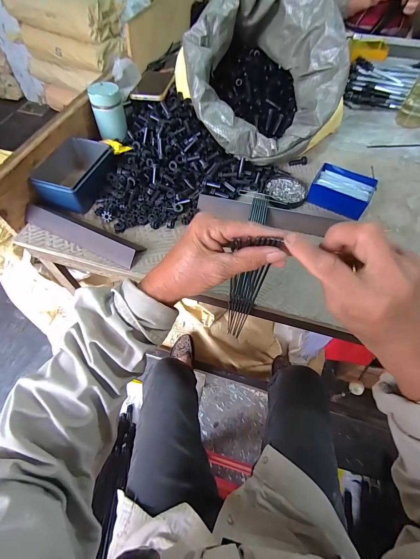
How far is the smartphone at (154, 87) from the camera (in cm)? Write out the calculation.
Edge pixels: (130, 98), (173, 70)
Physical size across the view ≈ 11.7 cm
Size in the image = sqrt((173 - 130)^2 + (98 - 70)^2) = 51 px
Focal length ≈ 270 px
Depth = focal length * physical size / size in the image = 270 * 11.7 / 51 = 61.9 cm
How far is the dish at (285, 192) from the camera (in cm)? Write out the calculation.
Edge pixels: (264, 192), (306, 192)
Physical size across the view ≈ 8.7 cm
Size in the image = 306 - 264 = 42 px
Depth = focal length * physical size / size in the image = 270 * 8.7 / 42 = 55.9 cm
